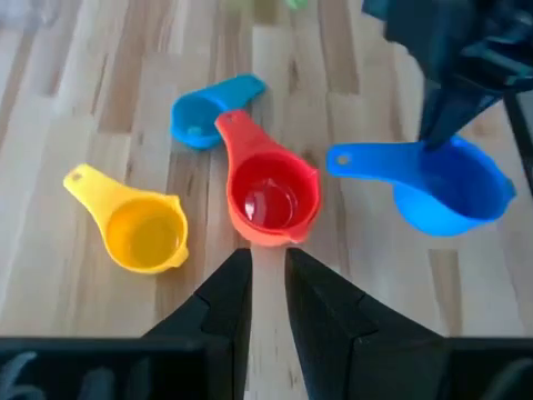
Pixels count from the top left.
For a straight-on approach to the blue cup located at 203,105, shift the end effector 49 millimeters left and 23 millimeters up.
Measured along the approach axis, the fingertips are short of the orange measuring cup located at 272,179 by 249 millimeters.
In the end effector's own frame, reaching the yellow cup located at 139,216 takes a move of 106 millimeters left, 73 millimeters down and 222 millimeters forward.
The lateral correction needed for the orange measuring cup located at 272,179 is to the right.
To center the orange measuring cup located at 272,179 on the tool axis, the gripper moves 23 millimeters right and 45 millimeters down.
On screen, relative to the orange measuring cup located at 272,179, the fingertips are lower.
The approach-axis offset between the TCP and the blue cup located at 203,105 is 304 millimeters.
